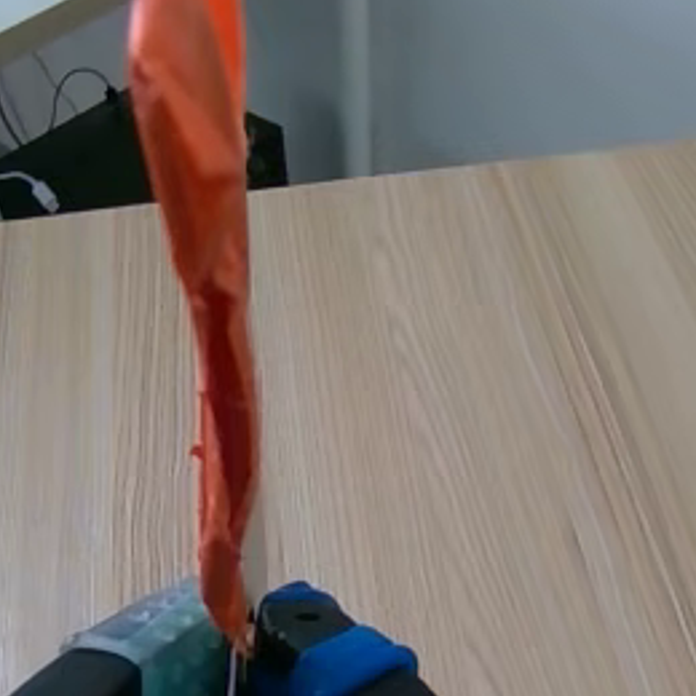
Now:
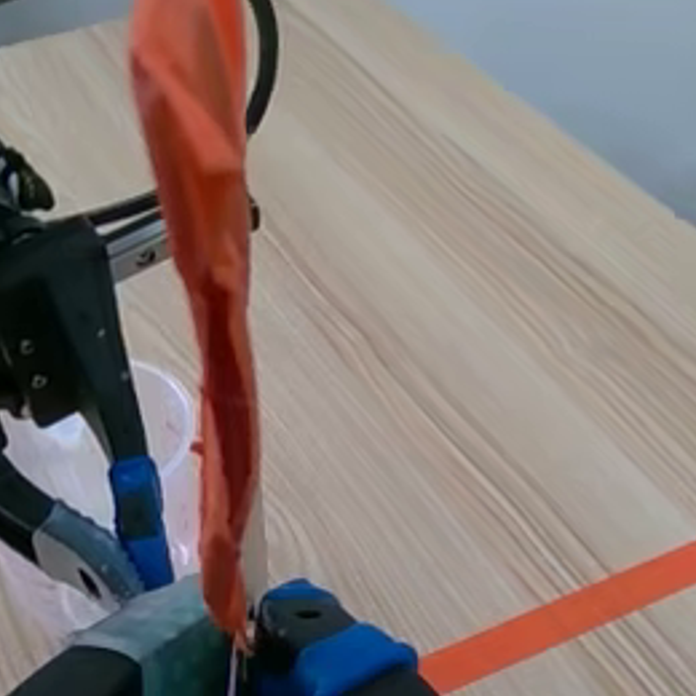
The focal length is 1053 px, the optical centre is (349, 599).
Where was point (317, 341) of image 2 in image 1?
out of view
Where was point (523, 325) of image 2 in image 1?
out of view
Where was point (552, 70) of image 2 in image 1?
out of view
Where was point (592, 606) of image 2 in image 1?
out of view
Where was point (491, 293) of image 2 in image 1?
out of view
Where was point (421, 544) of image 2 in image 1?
out of view
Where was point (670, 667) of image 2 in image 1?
out of view
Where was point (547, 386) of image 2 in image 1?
out of view
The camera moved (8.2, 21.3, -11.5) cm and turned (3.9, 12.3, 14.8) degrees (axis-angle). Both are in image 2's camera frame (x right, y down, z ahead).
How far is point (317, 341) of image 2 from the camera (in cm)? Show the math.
Match in image 1: out of view, so can't triangulate
Depth ≈ 56.5 cm
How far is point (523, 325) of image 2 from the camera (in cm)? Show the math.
Match in image 1: out of view, so can't triangulate
Depth ≈ 56.5 cm
